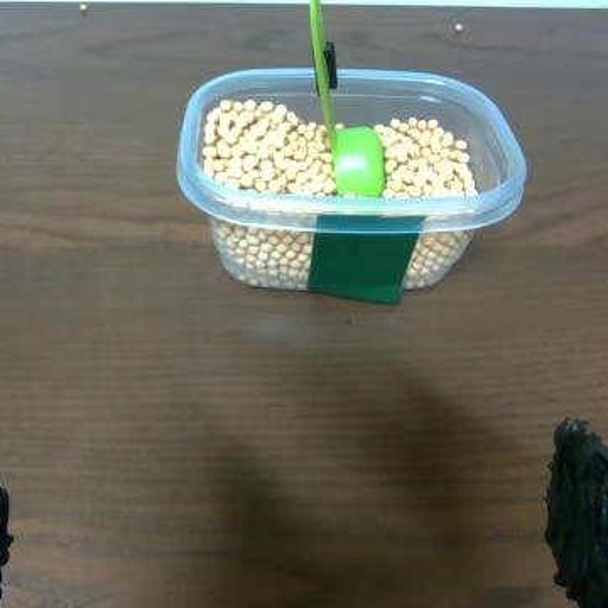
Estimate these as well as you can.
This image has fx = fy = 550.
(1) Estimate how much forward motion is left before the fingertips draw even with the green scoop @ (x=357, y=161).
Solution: Approximately 0.211 metres.
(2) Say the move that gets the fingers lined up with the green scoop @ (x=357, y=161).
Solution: Move the gripper 0.046 metres to the right and 0.020 metres up.
